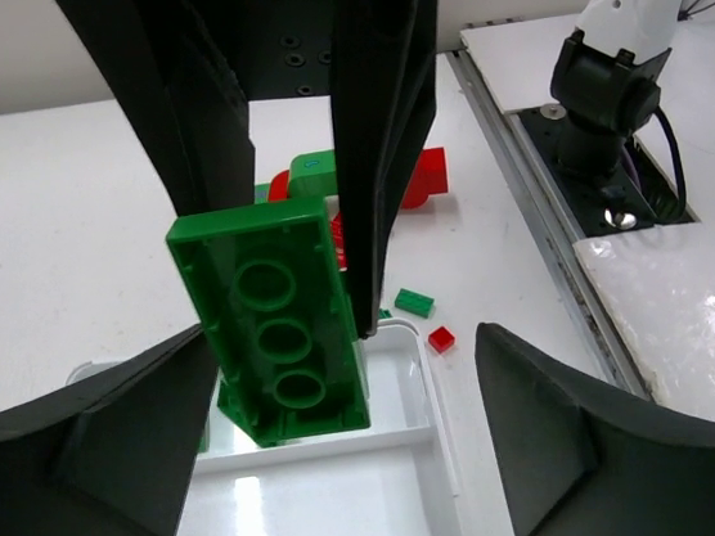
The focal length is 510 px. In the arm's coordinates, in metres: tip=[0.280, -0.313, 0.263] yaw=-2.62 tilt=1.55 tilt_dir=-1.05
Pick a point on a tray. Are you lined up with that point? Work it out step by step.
Tray: pixel (354, 504)
Where the gripper would land if lowered straight down: (342, 334)
Gap right in the image ≈ -0.019 m (measured parallel to the ground, though from here the point appears right of the landing spot)
Gap up in the image ≈ 0.011 m (measured parallel to the ground, though from here the point appears below the landing spot)
Image right, in the arm's axes = (cos(yaw), sin(yaw)) = (cos(-2.62), sin(-2.62)) = (-0.867, -0.498)
Image up, in the arm's axes = (-sin(yaw), cos(yaw)) = (0.498, -0.867)
Move = gap right · image right + gap up · image up = -0.019 · (-0.867, -0.498) + 0.011 · (0.498, -0.867) = (0.022, 0.000) m
Goal = tip + move = (0.280, -0.313) + (0.022, 0.000) = (0.302, -0.313) m
Length of the move = √(0.022² + 0.000²) = 0.022 m
Lined up (within 0.02 m)? 0.022 ≥ 0.02, so no
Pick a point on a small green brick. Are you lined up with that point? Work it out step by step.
Small green brick: pixel (414, 303)
Where the gripper would land if lowered straight down: (342, 334)
Gap right in the image ≈ 0.033 m
Gap up in the image ≈ 0.175 m
Image right, in the arm's axes = (cos(yaw), sin(yaw)) = (cos(-2.62), sin(-2.62)) = (-0.867, -0.498)
Image up, in the arm's axes = (-sin(yaw), cos(yaw)) = (0.498, -0.867)
Move = gap right · image right + gap up · image up = 0.033 · (-0.867, -0.498) + 0.175 · (0.498, -0.867) = (0.059, -0.168) m
Goal = tip + move = (0.280, -0.313) + (0.059, -0.168) = (0.339, -0.481) m
Length of the move = √(0.059² + (-0.168)²) = 0.178 m
Lined up (within 0.02 m)? 0.178 ≥ 0.02, so no
